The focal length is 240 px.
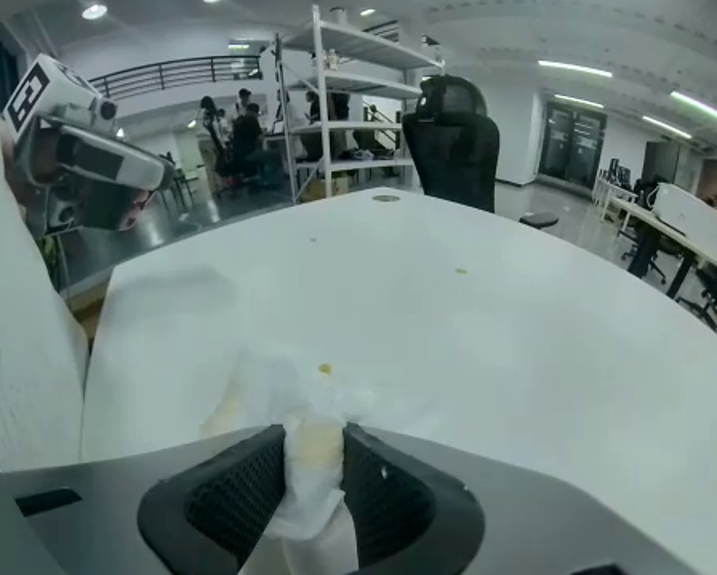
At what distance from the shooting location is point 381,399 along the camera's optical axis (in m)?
0.124

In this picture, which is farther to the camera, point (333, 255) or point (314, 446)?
point (333, 255)

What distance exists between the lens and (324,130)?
5.932 ft

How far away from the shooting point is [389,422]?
0.115 metres

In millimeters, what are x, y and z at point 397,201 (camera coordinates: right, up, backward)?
(80, 170, -474)

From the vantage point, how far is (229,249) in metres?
0.297

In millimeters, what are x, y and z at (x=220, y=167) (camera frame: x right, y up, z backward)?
(-1858, 1739, -2868)

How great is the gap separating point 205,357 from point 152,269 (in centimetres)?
21.6

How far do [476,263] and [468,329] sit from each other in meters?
0.114

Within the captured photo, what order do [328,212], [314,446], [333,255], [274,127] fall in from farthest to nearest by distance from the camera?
[274,127] → [328,212] → [333,255] → [314,446]

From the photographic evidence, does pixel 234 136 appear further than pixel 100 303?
Yes

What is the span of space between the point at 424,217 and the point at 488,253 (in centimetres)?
13.7

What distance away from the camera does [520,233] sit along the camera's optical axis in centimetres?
35.0

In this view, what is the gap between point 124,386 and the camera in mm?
113

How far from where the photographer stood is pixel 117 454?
75 millimetres

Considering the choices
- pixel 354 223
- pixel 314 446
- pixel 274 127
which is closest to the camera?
pixel 314 446

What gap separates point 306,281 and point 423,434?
16.4cm

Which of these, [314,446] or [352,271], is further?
[352,271]

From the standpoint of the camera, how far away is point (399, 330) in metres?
0.174

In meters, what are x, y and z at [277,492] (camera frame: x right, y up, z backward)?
(-0.032, -0.091, -0.082)

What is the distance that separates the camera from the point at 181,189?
10.167 ft

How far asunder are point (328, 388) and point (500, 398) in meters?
0.100

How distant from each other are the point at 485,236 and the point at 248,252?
1.050 ft
